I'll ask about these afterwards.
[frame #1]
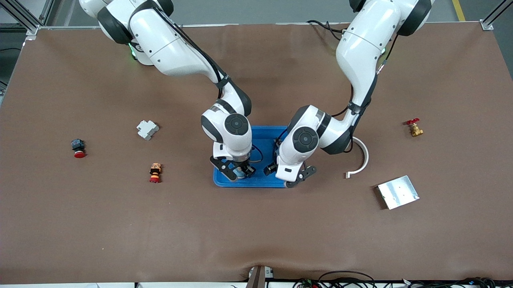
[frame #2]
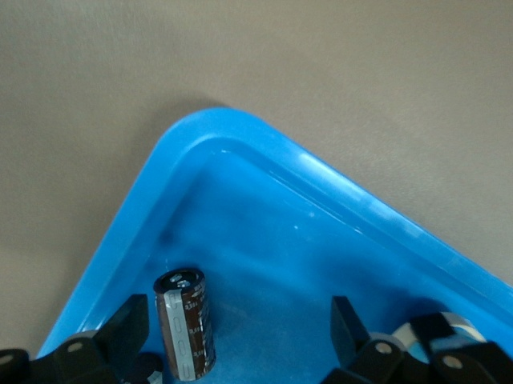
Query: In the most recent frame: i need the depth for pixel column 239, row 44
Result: Roughly 0.164 m.
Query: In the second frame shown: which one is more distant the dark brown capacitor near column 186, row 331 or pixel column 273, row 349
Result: Pixel column 273, row 349.
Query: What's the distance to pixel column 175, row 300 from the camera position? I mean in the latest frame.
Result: Roughly 0.168 m.
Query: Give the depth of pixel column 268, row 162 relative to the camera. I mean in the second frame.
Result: Roughly 0.160 m.
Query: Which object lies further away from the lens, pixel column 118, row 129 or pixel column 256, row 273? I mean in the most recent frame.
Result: Pixel column 256, row 273.
